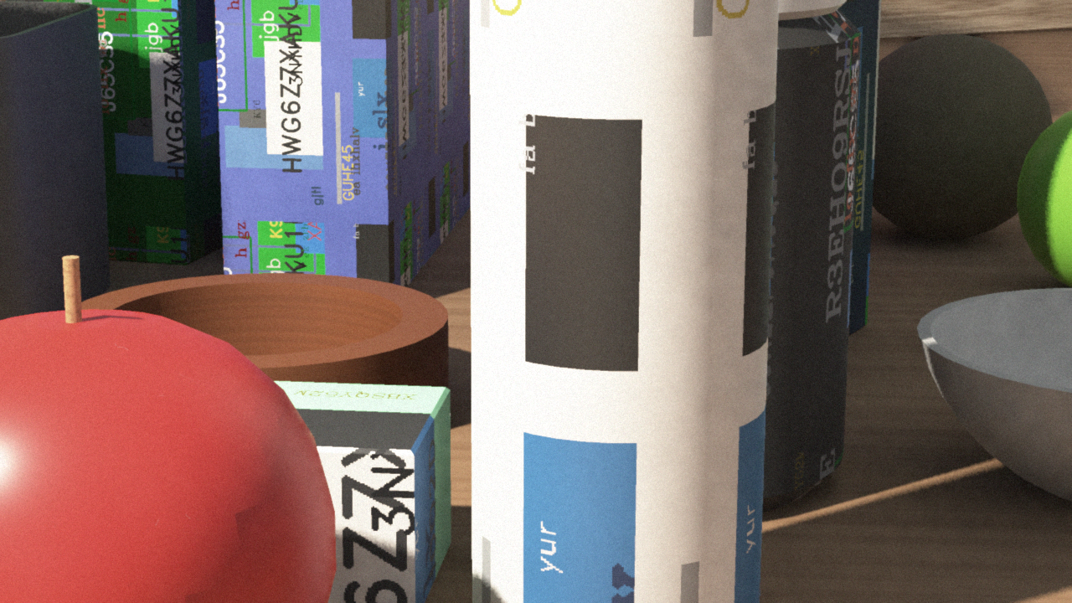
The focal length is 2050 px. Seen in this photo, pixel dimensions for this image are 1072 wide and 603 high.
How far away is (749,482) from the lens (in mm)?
360

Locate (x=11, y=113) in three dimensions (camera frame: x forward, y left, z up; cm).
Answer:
(56.1, 14.4, 5.1)

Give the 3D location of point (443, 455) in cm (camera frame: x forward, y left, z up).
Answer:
(41.6, 1.9, -3.1)

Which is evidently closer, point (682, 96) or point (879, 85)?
point (682, 96)

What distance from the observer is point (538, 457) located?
0.350m

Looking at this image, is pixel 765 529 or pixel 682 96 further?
pixel 765 529

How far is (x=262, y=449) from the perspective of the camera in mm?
308

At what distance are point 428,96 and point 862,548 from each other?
0.299 m

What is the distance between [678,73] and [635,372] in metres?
0.050

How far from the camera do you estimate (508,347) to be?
1.150ft

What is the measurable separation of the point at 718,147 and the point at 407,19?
12.49 inches

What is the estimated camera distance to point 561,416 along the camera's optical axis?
13.64 inches

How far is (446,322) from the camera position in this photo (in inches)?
20.46

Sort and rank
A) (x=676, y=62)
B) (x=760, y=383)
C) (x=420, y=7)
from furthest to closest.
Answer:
1. (x=420, y=7)
2. (x=760, y=383)
3. (x=676, y=62)

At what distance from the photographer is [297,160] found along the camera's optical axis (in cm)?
61.9

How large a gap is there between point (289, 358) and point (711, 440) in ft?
0.527

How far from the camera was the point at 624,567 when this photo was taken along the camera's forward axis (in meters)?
0.351

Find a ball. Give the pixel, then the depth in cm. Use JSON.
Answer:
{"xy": [953, 135], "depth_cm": 69.3}
